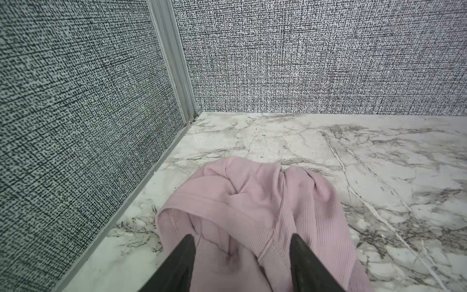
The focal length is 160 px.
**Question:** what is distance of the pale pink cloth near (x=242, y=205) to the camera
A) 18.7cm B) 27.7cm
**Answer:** A

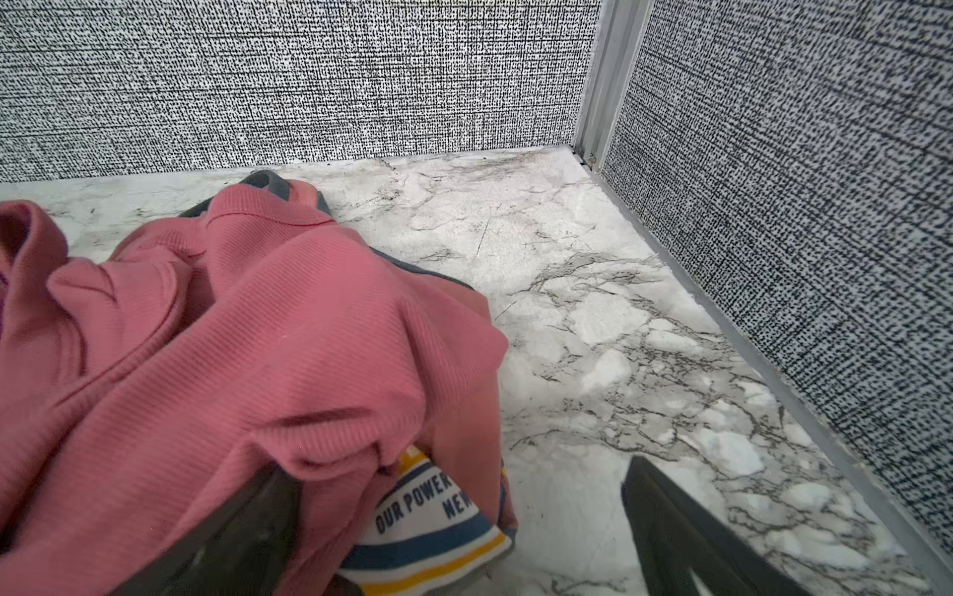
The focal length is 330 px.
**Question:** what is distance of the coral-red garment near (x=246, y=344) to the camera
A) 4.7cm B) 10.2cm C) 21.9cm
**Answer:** B

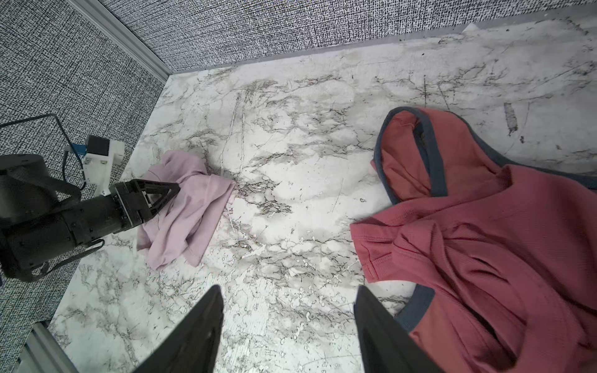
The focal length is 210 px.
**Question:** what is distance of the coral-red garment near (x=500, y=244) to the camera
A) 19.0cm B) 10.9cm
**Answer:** A

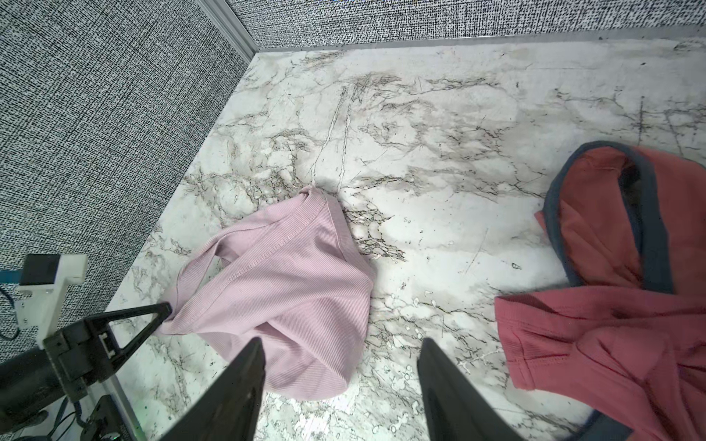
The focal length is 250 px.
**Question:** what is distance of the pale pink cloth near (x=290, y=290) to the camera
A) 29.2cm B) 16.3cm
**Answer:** A

